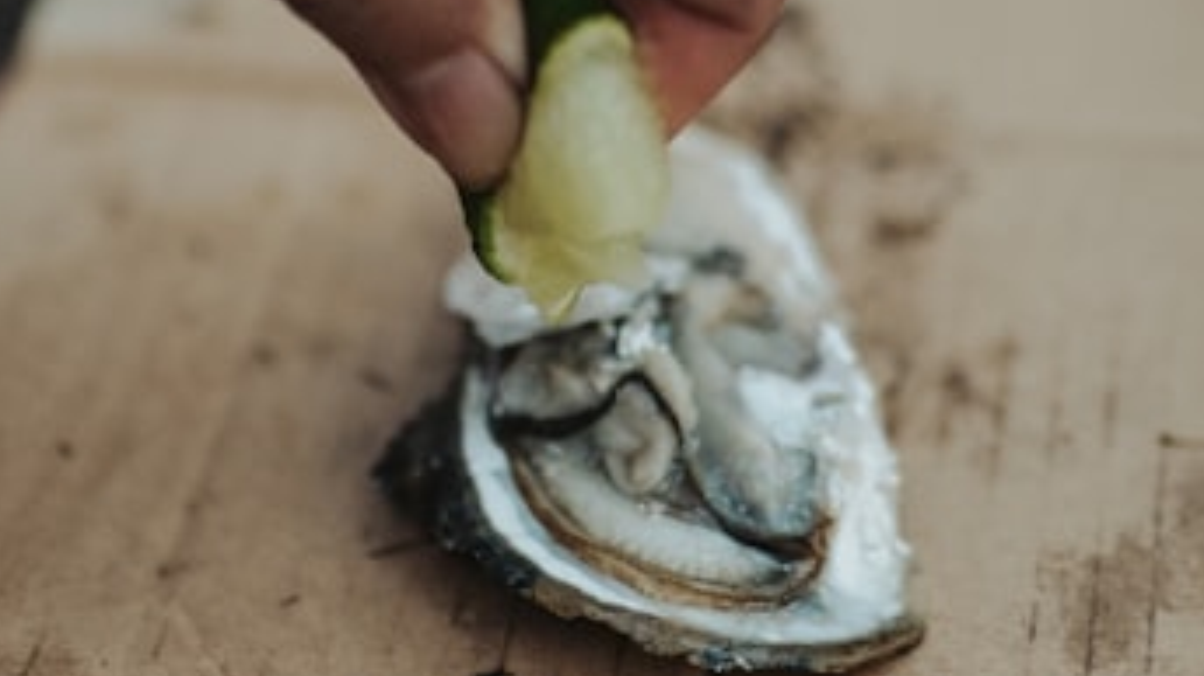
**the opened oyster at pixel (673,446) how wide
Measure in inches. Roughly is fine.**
I'd estimate 2 in.

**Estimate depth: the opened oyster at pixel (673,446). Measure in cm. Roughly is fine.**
The depth is 56 cm.

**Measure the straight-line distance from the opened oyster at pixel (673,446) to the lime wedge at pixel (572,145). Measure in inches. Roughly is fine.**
Approximately 2 in.

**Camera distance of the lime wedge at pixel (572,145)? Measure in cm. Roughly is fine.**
About 53 cm.

